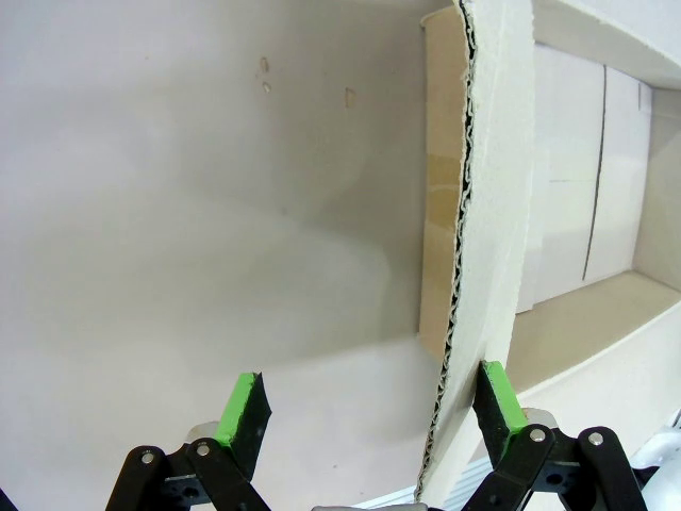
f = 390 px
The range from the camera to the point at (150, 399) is 26 cm.
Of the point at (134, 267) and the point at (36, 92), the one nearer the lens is the point at (36, 92).
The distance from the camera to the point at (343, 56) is 23 cm.
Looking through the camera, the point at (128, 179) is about 21 cm away.
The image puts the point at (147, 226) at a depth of 22 cm.
